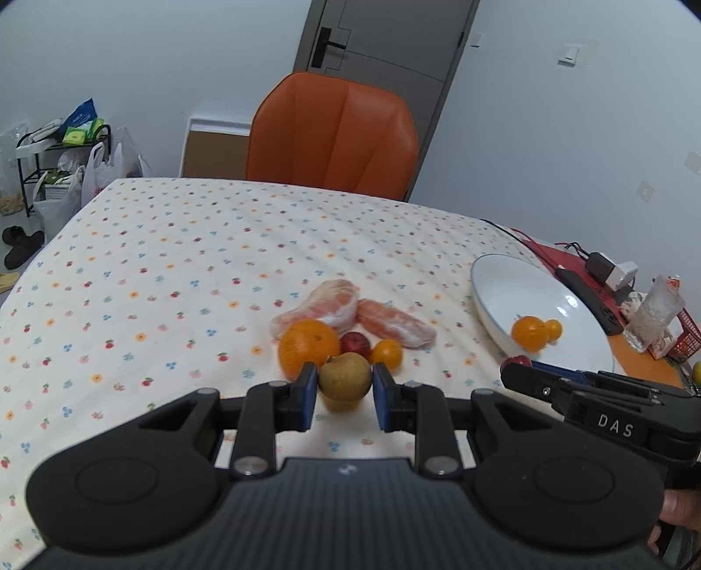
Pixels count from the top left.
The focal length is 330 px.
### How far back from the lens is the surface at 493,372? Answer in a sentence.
Measured from the camera, the surface at 493,372 is 269 mm away.

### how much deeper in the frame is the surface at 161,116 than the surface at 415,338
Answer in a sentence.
Compared with the surface at 415,338, the surface at 161,116 is farther from the lens by 1117 mm.

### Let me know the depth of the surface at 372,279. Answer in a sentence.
Measured from the camera, the surface at 372,279 is 329 mm away.

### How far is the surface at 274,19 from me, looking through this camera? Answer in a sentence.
The depth of the surface at 274,19 is 1194 mm.

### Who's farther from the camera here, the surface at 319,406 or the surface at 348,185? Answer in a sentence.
Comparing how far the surface at 319,406 and the surface at 348,185 are from the camera, the farther is the surface at 348,185.

